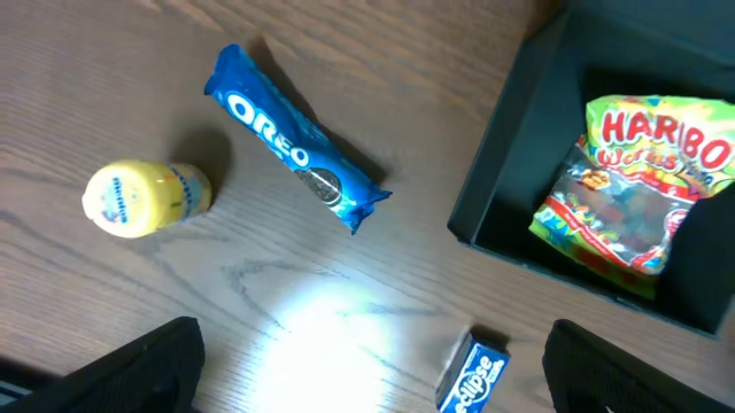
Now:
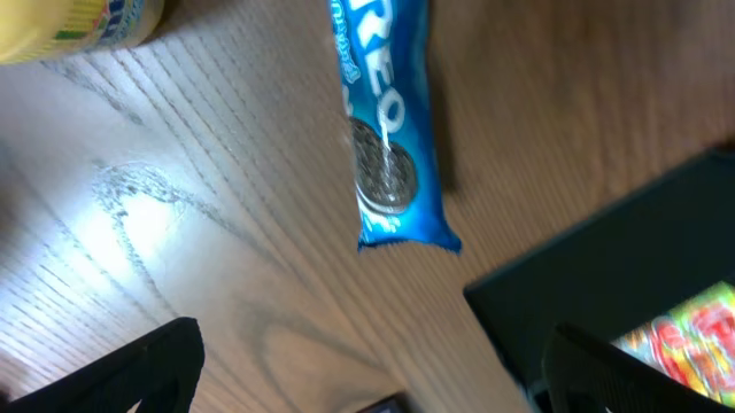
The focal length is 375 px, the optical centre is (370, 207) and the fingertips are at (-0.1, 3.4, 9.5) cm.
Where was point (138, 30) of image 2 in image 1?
[203, 197]
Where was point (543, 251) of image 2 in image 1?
[473, 171]
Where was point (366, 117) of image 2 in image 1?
[294, 166]
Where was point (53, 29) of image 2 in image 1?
[169, 203]
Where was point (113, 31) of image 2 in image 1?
[191, 200]
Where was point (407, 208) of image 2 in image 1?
[342, 192]
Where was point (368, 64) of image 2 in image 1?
[277, 146]
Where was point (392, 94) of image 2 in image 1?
[294, 149]
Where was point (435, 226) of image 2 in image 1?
[366, 192]
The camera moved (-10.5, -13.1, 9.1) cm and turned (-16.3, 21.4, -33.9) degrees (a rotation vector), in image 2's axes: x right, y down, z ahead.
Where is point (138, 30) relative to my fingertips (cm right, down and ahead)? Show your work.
In image 1: (203, 197)
Lens distortion: small
Without the rotation = (203, 197) rotated by (16.3, -21.4, 33.9) degrees = (59, -113)
Disparity in y = -113 − 30 = -143 px
Pixels from centre = -113 − 207 = -320 px
Depth = (focal length × move down − pixels from centre × move ahead) ÷ disparity = (375 × (-13.1) − (-320) × 9.1) ÷ (-143) = (-4912.5 − (-2912)) ÷ (-143) = -2000.5 ÷ (-143) = 14.0 cm
Right of the camera ≈ -8.8 cm
Down from the camera ≈ -6.7 cm
Offset = (right, down, depth) − fingertips = (-8.8, -6.7, 14.0) − (-0.1, 3.4, 9.5) = (-8.7, -10.1, 4.5) cm
Would the fingertips close on that exact spot? no
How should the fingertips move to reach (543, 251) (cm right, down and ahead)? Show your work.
In image 1: (473, 171)
Lens distortion: small
Without the rotation = (473, 171) rotated by (16.3, -21.4, 33.9) degrees = (373, 92)
Disparity in x = 373 − 543 = -170 px
Pixels from centre = 373 − 370 = 3 px
Depth = (focal length × move right − pixels from centre × move ahead) ÷ disparity = (375 × (-10.5) − 3 × 9.1) ÷ (-170) = (-3937.5 − 27.3) ÷ (-170) = -3964.8 ÷ (-170) = 23.3 cm
Right of the camera = (x − centre x) × depth ÷ focal length = (543 − 370) × 23.3 ÷ 375 = 10.7 cm
Down from the camera = (y − centre y) × depth ÷ focal length = (251 − 207) × 23.3 ÷ 375 = 2.7 cm
Offset = (right, down, depth) − fingertips = (10.7, 2.7, 23.3) − (-0.1, 3.4, 9.5) = (10.8, -0.7, 13.8) cm
Would the fingertips close on that exact spot? no
